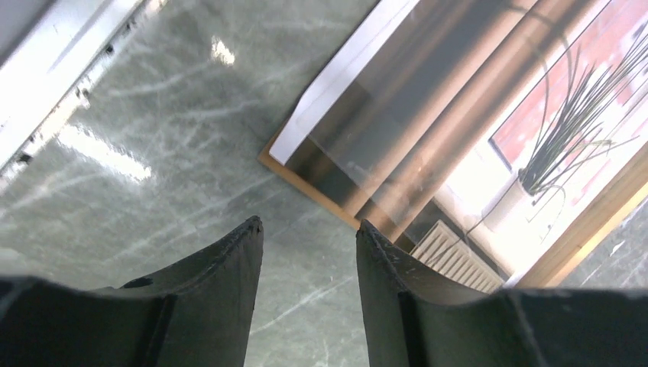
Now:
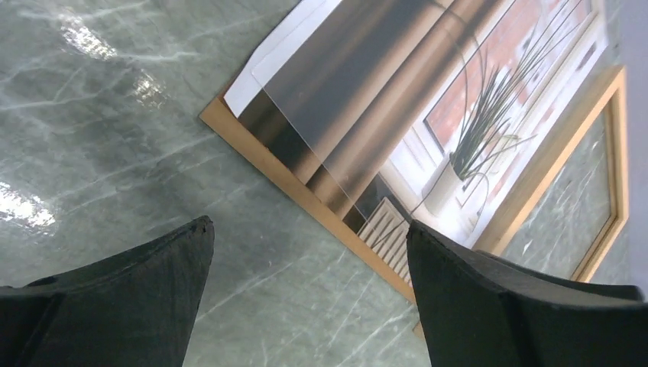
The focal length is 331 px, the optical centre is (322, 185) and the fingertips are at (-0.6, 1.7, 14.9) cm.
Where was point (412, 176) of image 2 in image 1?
[471, 197]
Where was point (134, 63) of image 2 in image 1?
[203, 119]
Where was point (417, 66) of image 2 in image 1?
[485, 83]
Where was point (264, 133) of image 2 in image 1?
[311, 175]
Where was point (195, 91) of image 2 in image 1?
[258, 136]
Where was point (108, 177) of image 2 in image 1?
[188, 218]
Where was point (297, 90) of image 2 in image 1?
[345, 132]
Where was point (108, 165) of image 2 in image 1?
[188, 209]
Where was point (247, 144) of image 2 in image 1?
[300, 183]
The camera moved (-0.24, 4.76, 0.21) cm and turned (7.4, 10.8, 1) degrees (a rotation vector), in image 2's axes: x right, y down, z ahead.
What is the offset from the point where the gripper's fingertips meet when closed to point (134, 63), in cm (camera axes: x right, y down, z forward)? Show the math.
Same point in image 1: (203, 119)
Lens distortion: small
Corrected for the turn = (203, 119) rotated by (-7.4, -10.8, -1) degrees = (128, 161)
Shift in y = 161 − 63 = 98 px
Pixels from centre = 161 − 185 = -24 px
Depth = (focal length × move down − pixels from centre × move ahead) ÷ shift = (331 × 4.76 − (-24) × 0.21) ÷ 98 = (1575.56 − (-5.04)) ÷ 98 = 1580.6 ÷ 98 = 16.1 cm
Right of the camera ≈ -9.3 cm
Down from the camera ≈ -6.0 cm
Offset = (right, down, depth) − fingertips = (-9.3, -6.0, 16.1) − (-0.6, 1.7, 14.9) = (-8.7, -7.7, 1.2) cm
Between the fingers? no
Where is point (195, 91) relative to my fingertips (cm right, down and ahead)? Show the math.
Same point in image 1: (258, 136)
Lens distortion: small
Corrected for the turn = (258, 136) rotated by (-7.4, -10.8, -1) degrees = (190, 179)
Shift in y = 179 − 91 = 88 px
Pixels from centre = 179 − 185 = -6 px
Depth = (focal length × move down − pixels from centre × move ahead) ÷ shift = (331 × 4.76 − (-6) × 0.21) ÷ 88 = (1575.56 − (-1.26)) ÷ 88 = 1576.82 ÷ 88 = 17.9 cm
Right of the camera = (x − centre x) × depth ÷ focal length = (195 − 322) × 17.9 ÷ 331 = -6.9 cm
Down from the camera = (y − centre y) × depth ÷ focal length = (91 − 185) × 17.9 ÷ 331 = -5.1 cm
Offset = (right, down, depth) − fingertips = (-6.9, -5.1, 17.9) − (-0.6, 1.7, 14.9) = (-6.3, -6.8, 3.0) cm
Between the fingers? no
